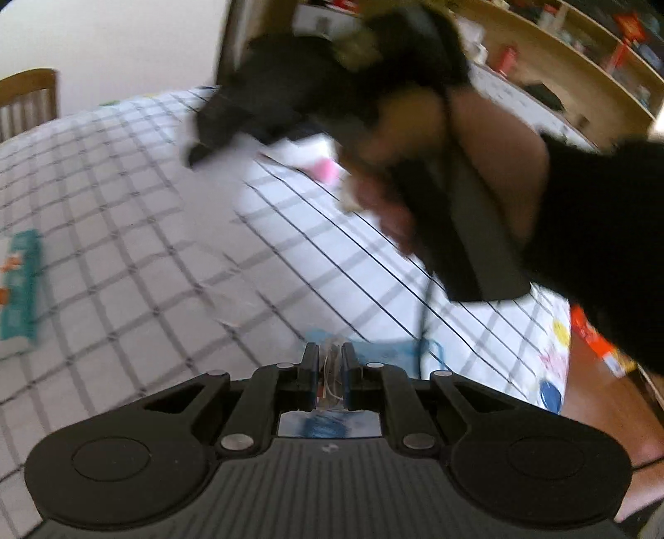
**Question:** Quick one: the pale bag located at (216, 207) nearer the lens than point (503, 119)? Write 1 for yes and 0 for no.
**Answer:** 0

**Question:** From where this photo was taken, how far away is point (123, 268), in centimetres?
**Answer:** 20.7cm

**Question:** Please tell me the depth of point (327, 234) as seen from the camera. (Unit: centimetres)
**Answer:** 30.0cm

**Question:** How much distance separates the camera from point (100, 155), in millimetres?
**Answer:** 284mm

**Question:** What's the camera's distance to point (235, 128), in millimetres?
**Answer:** 143mm

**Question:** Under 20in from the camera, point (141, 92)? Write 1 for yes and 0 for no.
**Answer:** 0

